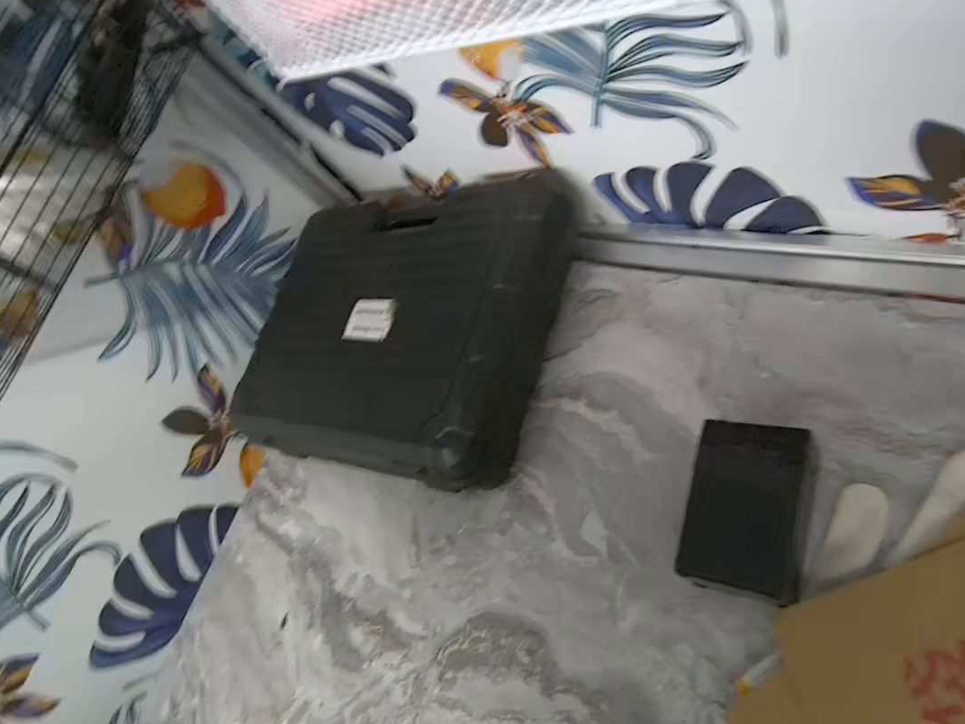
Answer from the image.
> Suppose the photo fades out column by column, beginning on the left. Is the small black box at <743, 537> gone before the middle of the picture?
No
> Suppose the robot's fingers can barely span the black case at <412, 405>. Would they span the small black box at <743, 537>?
Yes
